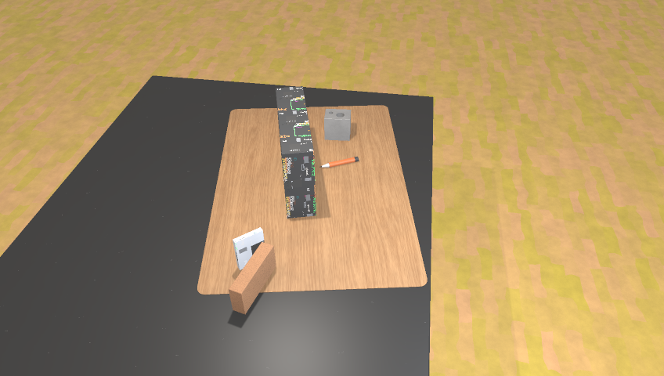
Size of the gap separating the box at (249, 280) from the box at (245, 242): 0.009 m
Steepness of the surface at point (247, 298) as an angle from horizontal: 90°
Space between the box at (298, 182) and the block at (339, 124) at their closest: 0.056 m
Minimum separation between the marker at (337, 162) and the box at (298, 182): 0.025 m
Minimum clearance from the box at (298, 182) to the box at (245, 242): 0.110 m
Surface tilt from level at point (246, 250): 90°
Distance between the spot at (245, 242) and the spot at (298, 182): 0.168 m
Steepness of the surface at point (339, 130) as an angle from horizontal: 90°
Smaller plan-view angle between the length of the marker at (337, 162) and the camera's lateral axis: 19°
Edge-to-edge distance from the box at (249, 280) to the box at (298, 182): 0.128 m
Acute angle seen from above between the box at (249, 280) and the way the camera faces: 23°
